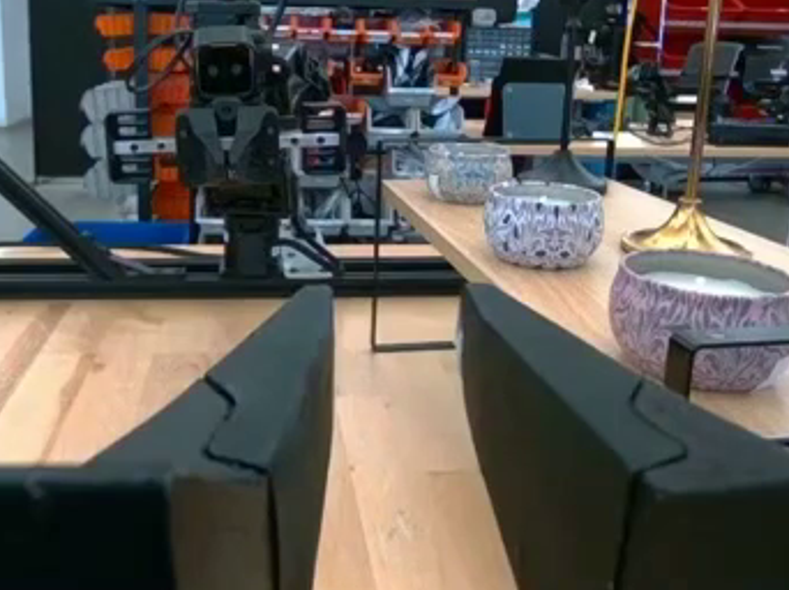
1. What left-right shift would put the TCP in line with the small speckled bowl located at (469, 167)? Report lengths in inches.
right: 3.5 inches
2. Left of the end effector or right of it, where's the small round bowl located at (540, 215)?
right
3. How far forward is the small round bowl located at (540, 215), measured from the fingertips along where the gripper points? Report lengths in inches.
9.8 inches
4. What distance separates the small speckled bowl located at (469, 167) from the camera? Report lengths in inches.
20.2 inches
